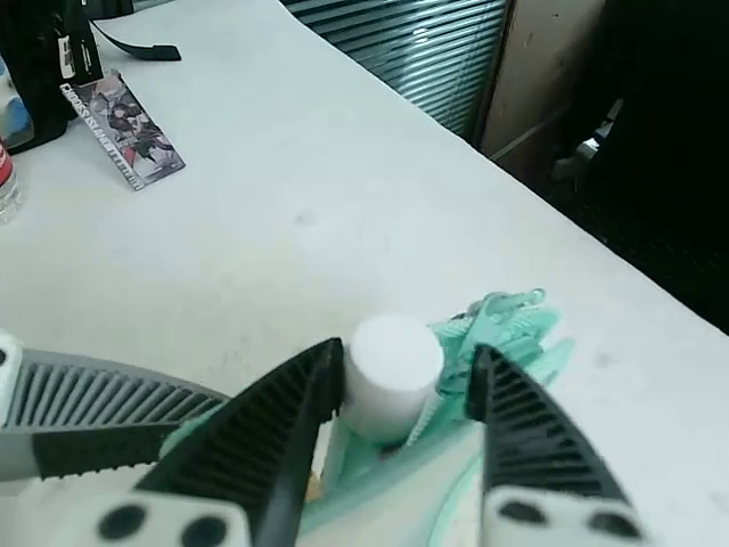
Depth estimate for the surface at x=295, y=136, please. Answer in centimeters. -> 43.5 cm
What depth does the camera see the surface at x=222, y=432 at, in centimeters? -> 9.5 cm
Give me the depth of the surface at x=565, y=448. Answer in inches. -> 3.5 in
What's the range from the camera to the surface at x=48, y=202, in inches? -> 14.1 in
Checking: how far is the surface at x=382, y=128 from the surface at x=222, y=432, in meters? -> 0.400 m
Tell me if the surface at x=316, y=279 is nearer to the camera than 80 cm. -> yes
